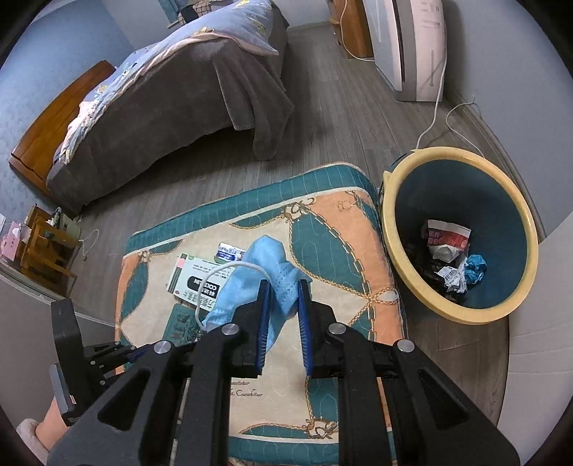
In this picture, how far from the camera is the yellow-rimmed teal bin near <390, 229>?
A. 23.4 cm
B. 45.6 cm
A.

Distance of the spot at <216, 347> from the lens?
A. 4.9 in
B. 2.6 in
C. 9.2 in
B.

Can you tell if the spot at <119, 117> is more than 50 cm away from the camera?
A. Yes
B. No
A.

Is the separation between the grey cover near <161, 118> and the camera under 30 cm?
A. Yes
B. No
B.

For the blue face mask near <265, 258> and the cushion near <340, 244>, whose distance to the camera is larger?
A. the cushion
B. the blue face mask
A.

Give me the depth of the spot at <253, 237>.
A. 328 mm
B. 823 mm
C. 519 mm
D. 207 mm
A.

